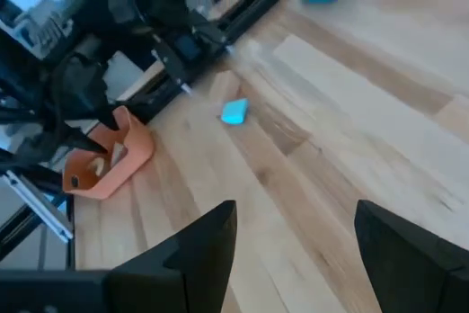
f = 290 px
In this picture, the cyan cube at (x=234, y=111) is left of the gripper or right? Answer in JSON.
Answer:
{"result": "left"}
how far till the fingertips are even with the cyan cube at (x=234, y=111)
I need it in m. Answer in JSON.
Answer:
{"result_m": 0.318}
